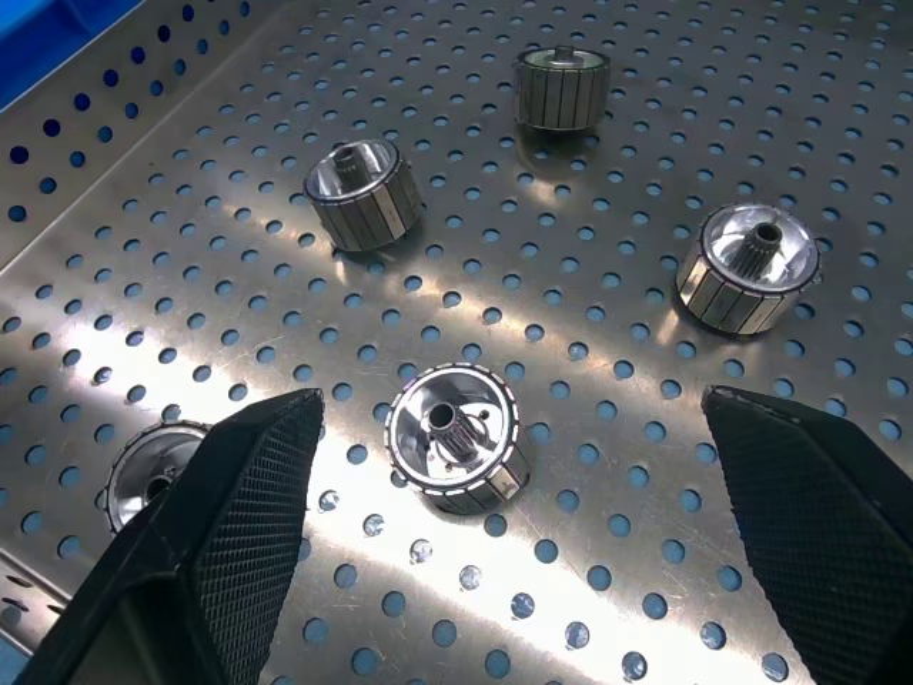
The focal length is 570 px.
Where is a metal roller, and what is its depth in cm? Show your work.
Position in the image: (749, 264)
Opposite edges: (718, 328), (780, 210)
Span in the image = sqrt((780 - 718)**2 + (328 - 210)**2) = 133 px
Actual span ~ 4.3 cm
Distance = focal length * actual span / span in the image = 570 * 4.3 / 133 = 18.4 cm
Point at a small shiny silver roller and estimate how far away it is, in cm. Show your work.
Position in the image: (559, 82)
Opposite edges: (515, 88), (608, 88)
Span in the image = 608 - 515 = 93 px
Actual span ~ 3.6 cm
Distance = focal length * actual span / span in the image = 570 * 3.6 / 93 = 22.1 cm
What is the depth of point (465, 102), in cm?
25.2
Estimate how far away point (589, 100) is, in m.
0.216
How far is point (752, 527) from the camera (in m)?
0.086
